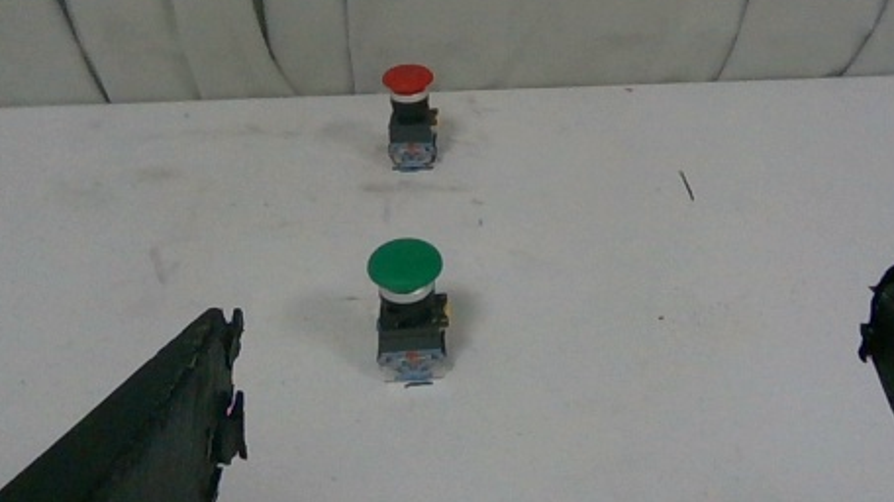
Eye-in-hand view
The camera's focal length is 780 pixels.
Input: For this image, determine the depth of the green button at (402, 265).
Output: About 39.5 cm.
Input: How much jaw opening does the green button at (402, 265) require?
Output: About 3.7 cm.
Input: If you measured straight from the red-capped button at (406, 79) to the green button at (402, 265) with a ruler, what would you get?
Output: About 21.1 cm.
